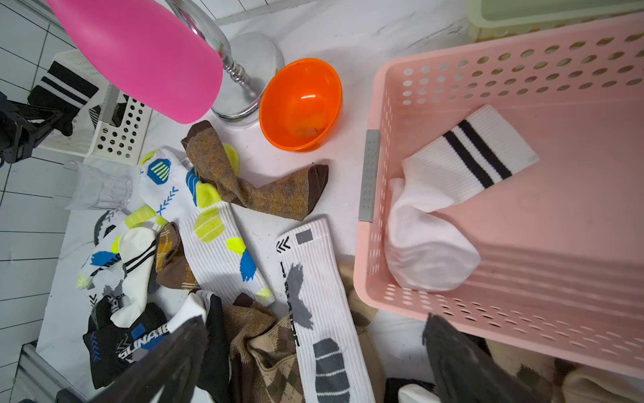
Q: tool tip to the pink basket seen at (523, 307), distance please
Give it in cm.
A: 23.3 centimetres
